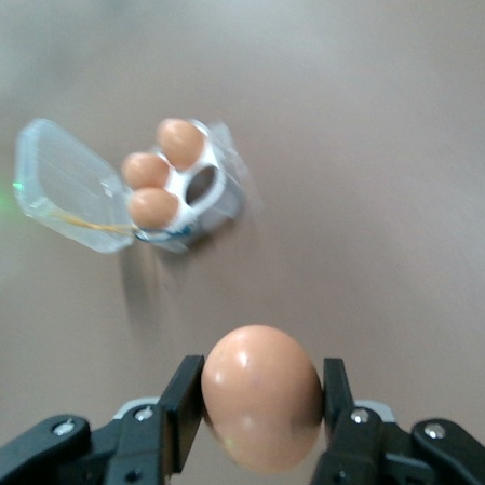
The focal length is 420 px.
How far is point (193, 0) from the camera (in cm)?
56.9
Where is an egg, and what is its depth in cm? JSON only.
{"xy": [180, 139], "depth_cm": 36.9}
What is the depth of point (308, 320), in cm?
29.9
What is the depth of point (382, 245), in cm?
29.3
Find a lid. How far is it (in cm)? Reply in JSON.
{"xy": [68, 188], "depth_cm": 33.6}
